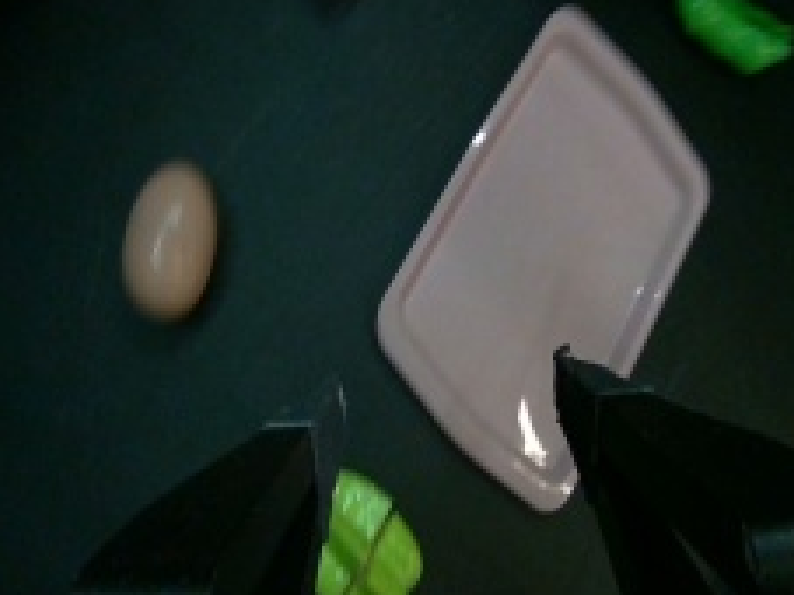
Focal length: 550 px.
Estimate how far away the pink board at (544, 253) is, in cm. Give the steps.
Physical size ~ 14.6 cm
Opposite edges: (438, 200), (660, 311)
Size in the image = sqrt((660 - 438)**2 + (311 - 200)**2) = 248 px
Distance = focal length * physical size / size in the image = 550 * 14.6 / 248 = 32.4 cm
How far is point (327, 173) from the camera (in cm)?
30.5
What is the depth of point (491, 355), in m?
0.318
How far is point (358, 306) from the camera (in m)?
0.304
